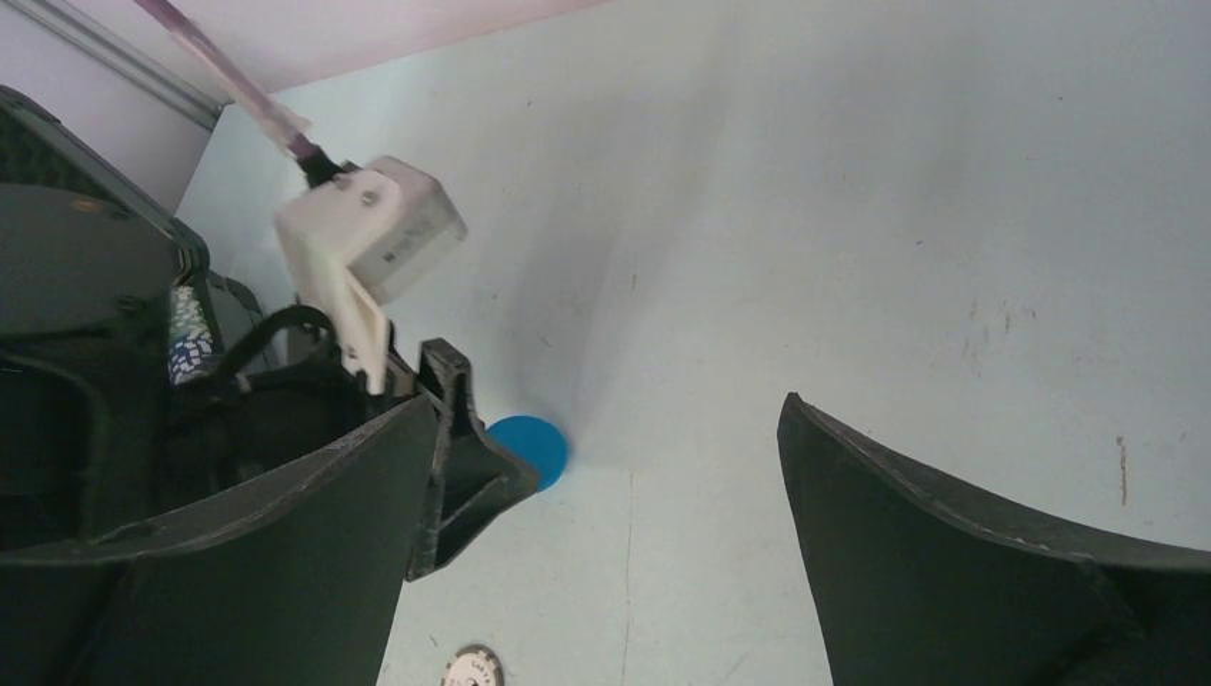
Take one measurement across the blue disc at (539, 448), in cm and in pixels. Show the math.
True size ≈ 4.5 cm
Opposite edges: (510, 417), (562, 473)
Size in pixels = √((562 − 510)² + (473 − 417)²) = 76 px
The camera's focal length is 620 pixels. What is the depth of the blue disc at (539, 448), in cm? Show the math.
Depth = focal length × true size ÷ size in pixels = 620 × 4.5 ÷ 76 = 36.7 cm
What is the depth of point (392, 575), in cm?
12.0
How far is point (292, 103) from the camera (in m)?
0.667
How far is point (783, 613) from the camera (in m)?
0.266
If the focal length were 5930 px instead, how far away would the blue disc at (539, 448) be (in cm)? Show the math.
Depth = focal length × true size ÷ size in pixels = 5930 × 4.5 ÷ 76 = 351.1 cm
